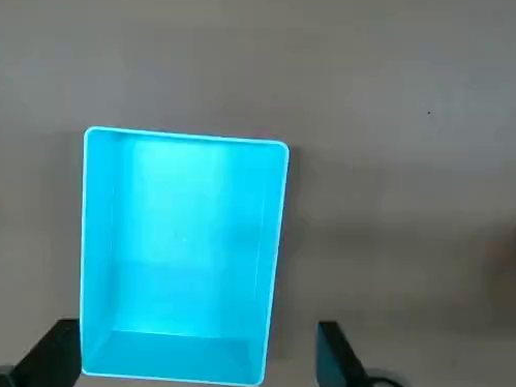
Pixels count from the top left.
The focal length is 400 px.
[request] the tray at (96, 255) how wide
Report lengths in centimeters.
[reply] 24 centimeters.
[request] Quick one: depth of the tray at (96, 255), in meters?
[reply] 0.54 meters.
